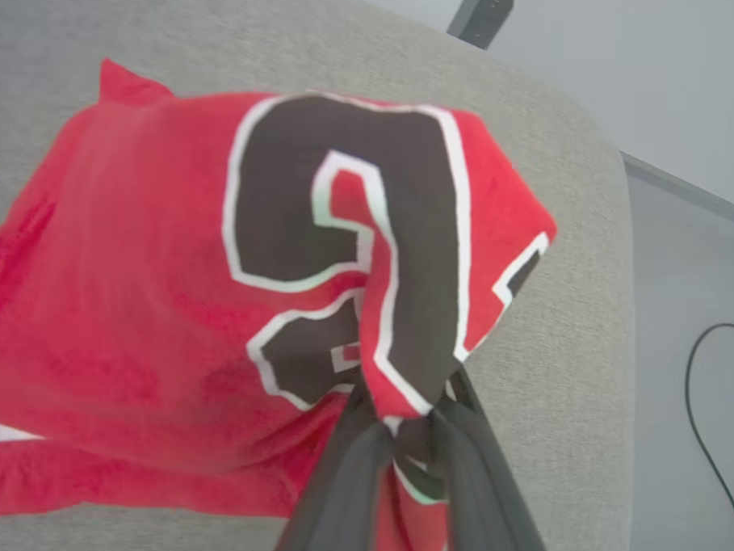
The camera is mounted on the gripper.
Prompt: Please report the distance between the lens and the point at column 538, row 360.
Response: 0.255m

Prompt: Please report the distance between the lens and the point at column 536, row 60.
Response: 0.586m

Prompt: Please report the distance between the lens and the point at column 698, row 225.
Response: 0.773m

